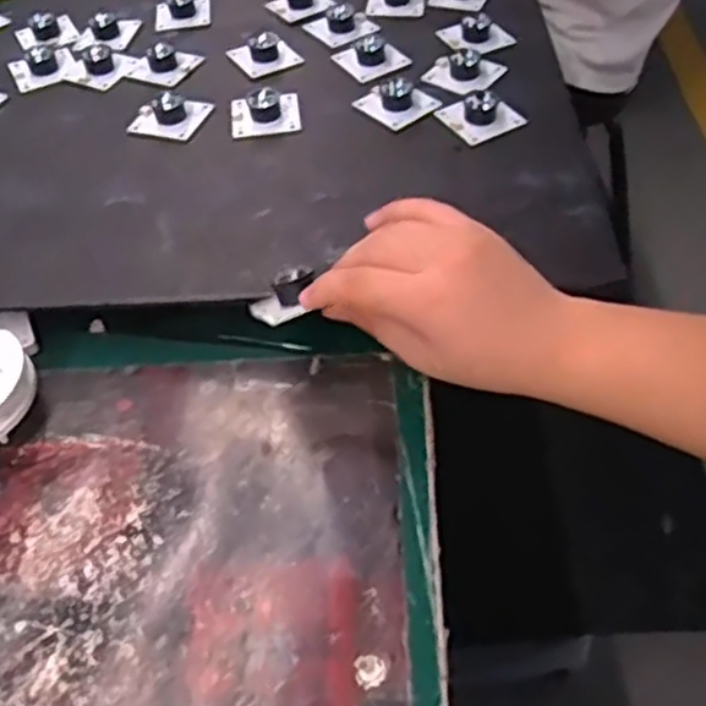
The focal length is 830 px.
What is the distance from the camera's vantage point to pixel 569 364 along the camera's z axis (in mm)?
365

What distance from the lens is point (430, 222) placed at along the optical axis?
0.383 m

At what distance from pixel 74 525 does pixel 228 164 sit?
23.3cm

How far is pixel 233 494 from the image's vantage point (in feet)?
1.317

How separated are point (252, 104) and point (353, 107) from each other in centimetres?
6.7

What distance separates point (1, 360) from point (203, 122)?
21.1 cm

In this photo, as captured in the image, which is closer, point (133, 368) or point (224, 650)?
point (224, 650)

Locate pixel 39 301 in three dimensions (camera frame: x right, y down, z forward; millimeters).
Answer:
(-168, -28, 447)

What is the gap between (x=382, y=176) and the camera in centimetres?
49.0

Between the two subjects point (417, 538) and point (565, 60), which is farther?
point (565, 60)

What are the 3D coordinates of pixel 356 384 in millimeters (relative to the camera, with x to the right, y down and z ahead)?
(2, 16, 434)

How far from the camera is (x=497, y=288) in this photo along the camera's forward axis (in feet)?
1.183

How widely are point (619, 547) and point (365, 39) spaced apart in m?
0.524

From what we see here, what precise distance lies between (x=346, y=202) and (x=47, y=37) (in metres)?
0.313

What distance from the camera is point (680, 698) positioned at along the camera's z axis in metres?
0.909

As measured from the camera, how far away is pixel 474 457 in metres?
0.787

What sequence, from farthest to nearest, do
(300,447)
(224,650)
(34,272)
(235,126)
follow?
(235,126)
(34,272)
(300,447)
(224,650)

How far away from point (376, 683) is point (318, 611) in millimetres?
38

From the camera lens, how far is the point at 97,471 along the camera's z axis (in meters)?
0.414

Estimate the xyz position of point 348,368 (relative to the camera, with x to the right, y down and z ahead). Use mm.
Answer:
(-3, 8, 441)

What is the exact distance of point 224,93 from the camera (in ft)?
1.834

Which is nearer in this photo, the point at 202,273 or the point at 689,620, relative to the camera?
the point at 202,273

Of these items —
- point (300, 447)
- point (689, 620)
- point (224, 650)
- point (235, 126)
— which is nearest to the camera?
point (224, 650)
